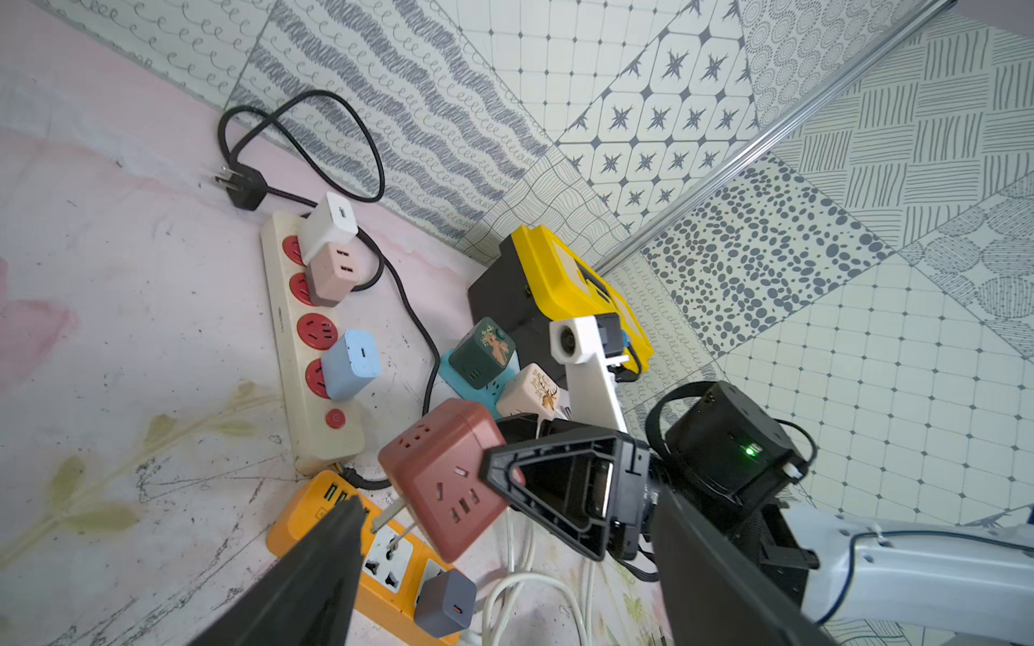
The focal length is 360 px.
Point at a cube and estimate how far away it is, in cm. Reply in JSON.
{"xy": [350, 362], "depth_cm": 29.2}
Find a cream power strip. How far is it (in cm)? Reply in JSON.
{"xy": [325, 425], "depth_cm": 29.6}
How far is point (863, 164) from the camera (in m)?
0.691
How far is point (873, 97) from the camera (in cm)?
71.2
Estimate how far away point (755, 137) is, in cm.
81.2
